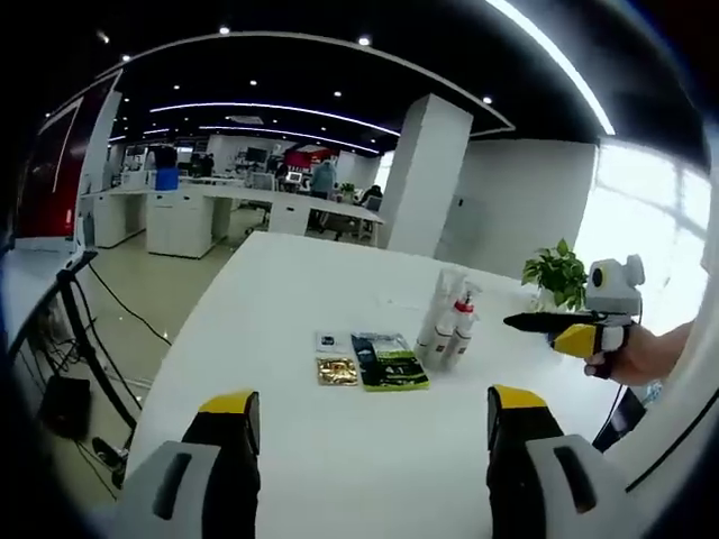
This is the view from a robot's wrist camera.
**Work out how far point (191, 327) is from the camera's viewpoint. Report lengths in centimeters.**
34.3

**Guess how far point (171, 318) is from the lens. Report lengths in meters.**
1.231

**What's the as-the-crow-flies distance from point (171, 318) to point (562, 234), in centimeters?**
364.4

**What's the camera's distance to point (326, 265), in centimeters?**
80.2

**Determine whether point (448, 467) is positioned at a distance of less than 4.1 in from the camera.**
No

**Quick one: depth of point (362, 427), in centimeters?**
27.8

